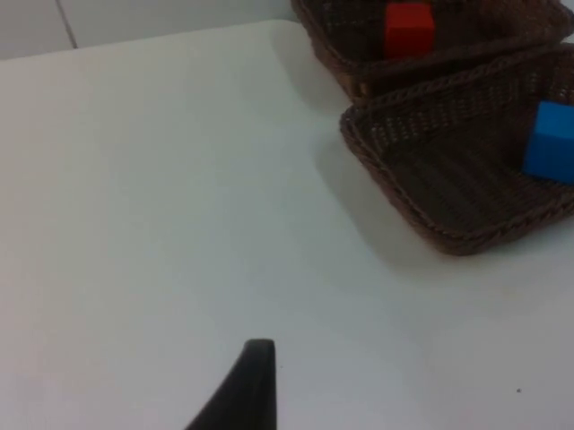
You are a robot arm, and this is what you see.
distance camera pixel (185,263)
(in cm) 49.1
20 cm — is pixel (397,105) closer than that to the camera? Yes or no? No.
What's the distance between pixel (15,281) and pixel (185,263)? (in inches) 5.7
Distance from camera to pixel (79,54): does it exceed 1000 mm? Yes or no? No.
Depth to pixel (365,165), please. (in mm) 486
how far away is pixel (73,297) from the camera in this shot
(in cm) 47.0
